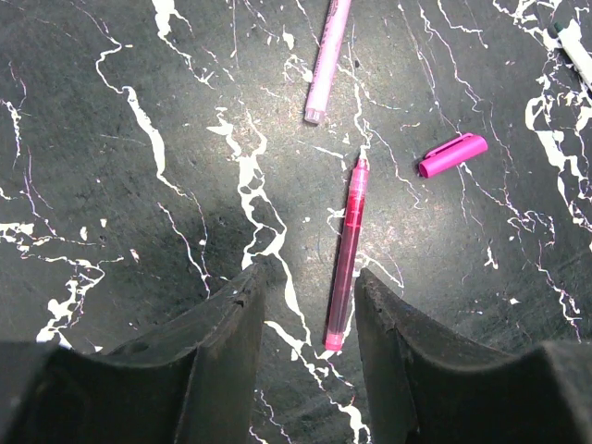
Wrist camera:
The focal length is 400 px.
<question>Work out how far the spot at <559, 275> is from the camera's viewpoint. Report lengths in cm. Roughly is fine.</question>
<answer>The depth is 26 cm.</answer>
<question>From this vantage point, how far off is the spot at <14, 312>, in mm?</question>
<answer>The camera is 219 mm from the spot at <14, 312>.</answer>
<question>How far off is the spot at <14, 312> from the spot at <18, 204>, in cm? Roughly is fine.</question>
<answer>That's roughly 6 cm.</answer>
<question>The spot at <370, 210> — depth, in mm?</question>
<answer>It's roughly 240 mm from the lens.</answer>
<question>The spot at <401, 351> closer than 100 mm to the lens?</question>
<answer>yes</answer>
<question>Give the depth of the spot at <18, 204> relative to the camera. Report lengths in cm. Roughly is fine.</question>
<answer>Estimated at 21 cm.</answer>
